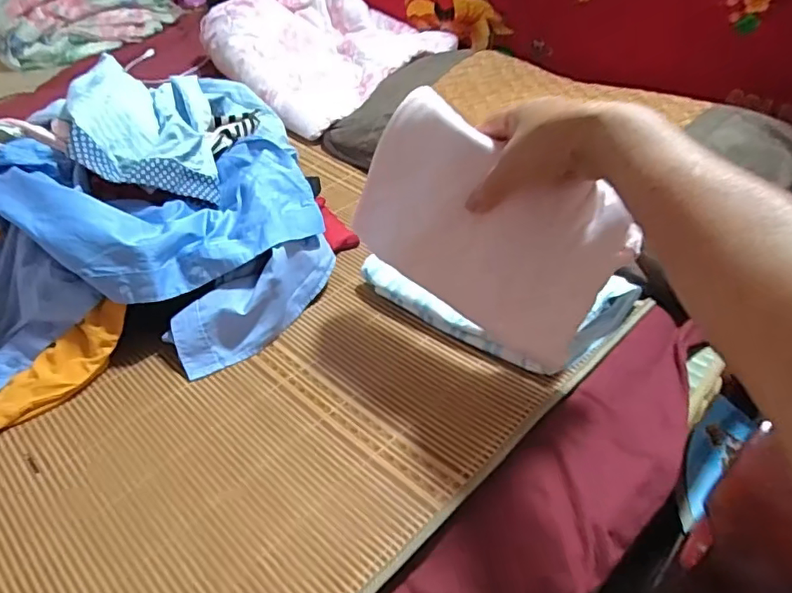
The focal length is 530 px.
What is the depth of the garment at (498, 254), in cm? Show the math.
Endpoints: (374, 152), (597, 296)
True size ≈ 23.8 cm
Size in pixels = √((597 - 374)² + (296 - 152)²) = 265 px
Depth = focal length · true size / size in pixels = 530 · 23.8 / 265 = 47.6 cm
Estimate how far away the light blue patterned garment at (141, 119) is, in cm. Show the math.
Endpoints: (64, 114), (214, 115)
True size ≈ 18.9 cm
Size in pixels = √((214 - 64)² + (115 - 114)²) = 150 px
Depth = focal length · true size / size in pixels = 530 · 18.9 / 150 = 66.8 cm
